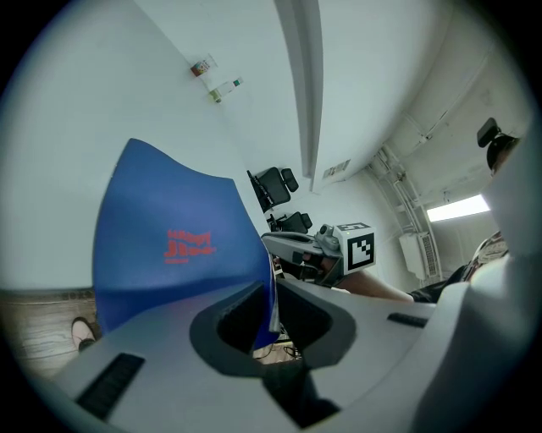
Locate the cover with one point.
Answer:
[168, 246]

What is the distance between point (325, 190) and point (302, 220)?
0.927 metres

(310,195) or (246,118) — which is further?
(310,195)

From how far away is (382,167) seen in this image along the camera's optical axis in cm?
212.5

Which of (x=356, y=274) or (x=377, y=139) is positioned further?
(x=377, y=139)

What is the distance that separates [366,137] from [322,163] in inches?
31.22

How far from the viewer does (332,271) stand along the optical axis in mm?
174

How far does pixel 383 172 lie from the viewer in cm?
216.9

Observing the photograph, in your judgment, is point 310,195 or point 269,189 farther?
point 310,195

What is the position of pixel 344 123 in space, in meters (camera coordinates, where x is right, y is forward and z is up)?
(0.790, 1.074, 1.010)

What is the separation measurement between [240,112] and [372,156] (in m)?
2.765

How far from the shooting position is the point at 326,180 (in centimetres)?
251.8

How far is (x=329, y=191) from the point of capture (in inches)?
111.07

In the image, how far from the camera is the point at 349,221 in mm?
2647

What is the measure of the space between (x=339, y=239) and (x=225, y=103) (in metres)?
1.061

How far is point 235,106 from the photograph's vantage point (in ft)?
2.403

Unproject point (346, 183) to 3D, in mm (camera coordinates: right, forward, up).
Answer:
(1831, 2750, 836)

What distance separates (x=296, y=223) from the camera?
271.0 centimetres
